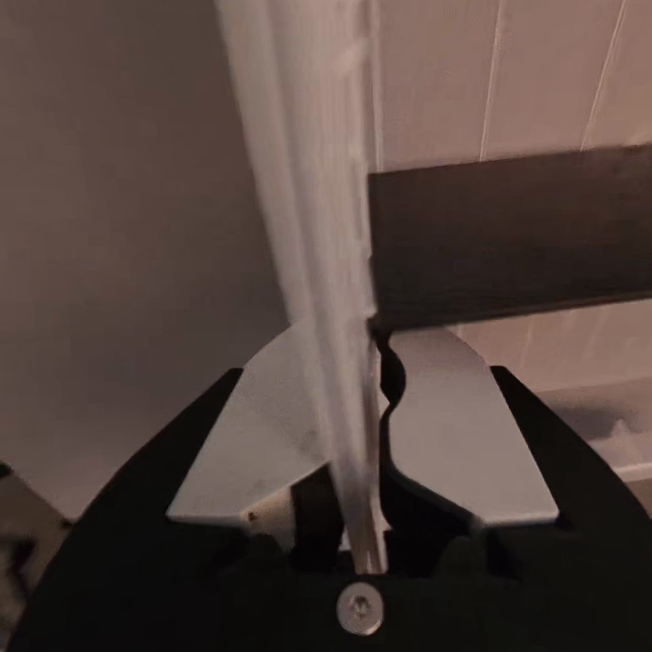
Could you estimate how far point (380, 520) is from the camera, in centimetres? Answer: It's about 10.3 cm away.
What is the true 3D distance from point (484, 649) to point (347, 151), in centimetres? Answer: Best guess: 11.7 cm.
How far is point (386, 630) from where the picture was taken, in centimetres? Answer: Estimated at 4.8 cm.
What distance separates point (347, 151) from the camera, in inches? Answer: Approximately 4.7 in.
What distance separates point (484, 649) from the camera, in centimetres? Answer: That's 4.4 cm.
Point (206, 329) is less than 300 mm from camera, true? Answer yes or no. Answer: yes
